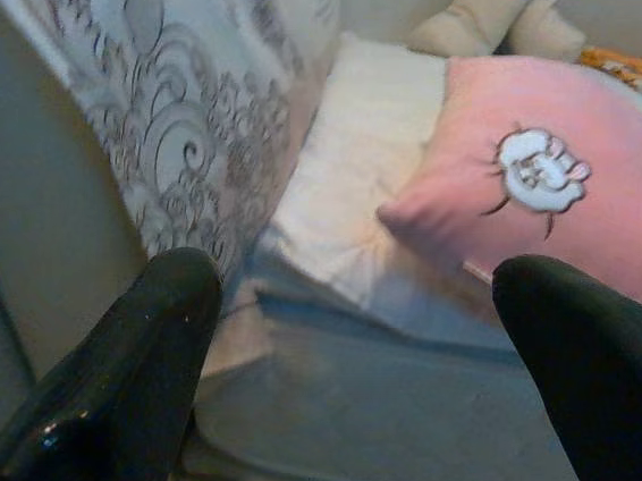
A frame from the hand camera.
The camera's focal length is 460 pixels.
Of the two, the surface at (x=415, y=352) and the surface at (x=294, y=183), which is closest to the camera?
the surface at (x=415, y=352)
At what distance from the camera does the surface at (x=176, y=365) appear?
76 mm
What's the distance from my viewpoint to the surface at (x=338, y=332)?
457 mm
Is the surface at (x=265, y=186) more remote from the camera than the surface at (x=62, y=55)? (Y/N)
Y
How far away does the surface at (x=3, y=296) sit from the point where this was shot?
420 mm
